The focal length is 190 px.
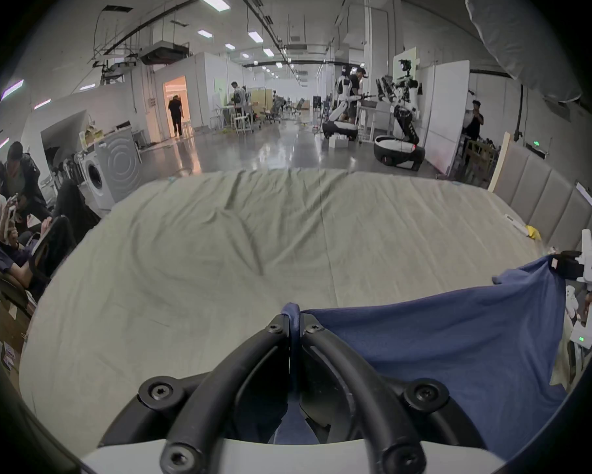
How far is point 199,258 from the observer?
0.344m

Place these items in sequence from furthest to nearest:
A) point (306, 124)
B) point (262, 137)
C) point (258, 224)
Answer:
point (306, 124), point (262, 137), point (258, 224)

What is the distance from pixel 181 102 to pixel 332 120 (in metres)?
5.484

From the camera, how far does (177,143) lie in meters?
4.310

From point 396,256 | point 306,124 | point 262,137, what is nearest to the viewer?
point 396,256

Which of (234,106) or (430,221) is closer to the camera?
(430,221)

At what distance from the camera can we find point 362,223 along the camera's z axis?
0.431 metres

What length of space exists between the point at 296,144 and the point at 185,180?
9.425 feet

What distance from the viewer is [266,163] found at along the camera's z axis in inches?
95.34

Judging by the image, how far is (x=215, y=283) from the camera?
0.983 feet

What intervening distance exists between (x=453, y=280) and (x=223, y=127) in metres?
6.600

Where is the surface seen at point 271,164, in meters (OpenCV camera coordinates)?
(-0.329, -0.978, 2.373)

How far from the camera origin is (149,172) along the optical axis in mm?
2670

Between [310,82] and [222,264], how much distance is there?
22.382 ft

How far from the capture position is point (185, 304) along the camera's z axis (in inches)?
10.34

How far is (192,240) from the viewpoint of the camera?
38.6cm

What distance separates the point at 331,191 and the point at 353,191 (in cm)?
7.1

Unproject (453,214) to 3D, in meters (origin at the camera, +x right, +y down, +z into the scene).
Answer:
(0.526, -0.072, 0.472)

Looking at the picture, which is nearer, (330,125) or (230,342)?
(230,342)

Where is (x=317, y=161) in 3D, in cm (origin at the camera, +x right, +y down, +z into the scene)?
(29.4, -102.8, 238.1)

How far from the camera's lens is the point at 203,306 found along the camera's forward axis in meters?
0.264

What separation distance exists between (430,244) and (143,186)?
1159 millimetres

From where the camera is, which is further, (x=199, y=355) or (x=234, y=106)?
(x=234, y=106)
